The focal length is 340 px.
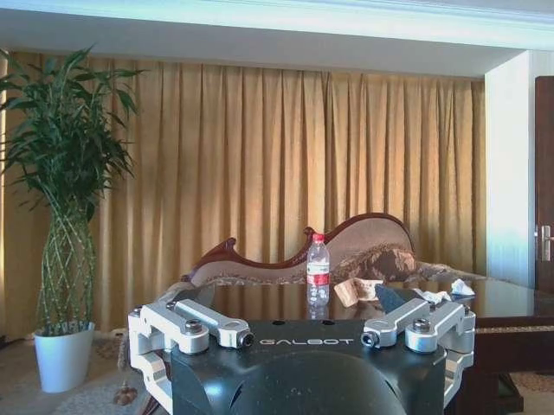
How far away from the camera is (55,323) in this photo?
83.39 inches

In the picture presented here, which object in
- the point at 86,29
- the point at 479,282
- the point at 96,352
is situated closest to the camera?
the point at 479,282

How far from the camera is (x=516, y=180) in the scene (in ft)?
8.23

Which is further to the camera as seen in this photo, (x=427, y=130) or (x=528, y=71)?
(x=427, y=130)

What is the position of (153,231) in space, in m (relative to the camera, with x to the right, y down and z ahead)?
(-1.063, 0.166, 2.898)

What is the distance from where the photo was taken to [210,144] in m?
2.95

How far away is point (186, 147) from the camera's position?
2.92m

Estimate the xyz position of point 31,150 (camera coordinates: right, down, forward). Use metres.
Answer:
(-1.468, -0.363, 2.011)

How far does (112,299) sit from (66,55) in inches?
78.36

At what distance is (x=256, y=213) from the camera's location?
2.97m

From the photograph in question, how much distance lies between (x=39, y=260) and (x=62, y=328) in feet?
2.92

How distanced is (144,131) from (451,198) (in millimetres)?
2851

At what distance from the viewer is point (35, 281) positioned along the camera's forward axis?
8.951 feet

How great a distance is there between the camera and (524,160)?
2435 mm

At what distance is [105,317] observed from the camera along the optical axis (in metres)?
2.78

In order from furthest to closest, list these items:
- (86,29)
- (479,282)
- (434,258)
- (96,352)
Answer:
(434,258)
(96,352)
(86,29)
(479,282)

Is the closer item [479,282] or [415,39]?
[479,282]

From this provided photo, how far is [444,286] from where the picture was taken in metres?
1.25

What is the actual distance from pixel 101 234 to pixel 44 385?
1.15 meters

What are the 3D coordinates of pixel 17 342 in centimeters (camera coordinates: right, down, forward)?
(-211.6, 106.5, 274.7)

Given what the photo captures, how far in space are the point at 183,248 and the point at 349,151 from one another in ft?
5.63

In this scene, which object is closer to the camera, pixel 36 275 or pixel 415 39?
pixel 415 39

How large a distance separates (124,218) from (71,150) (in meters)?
0.91
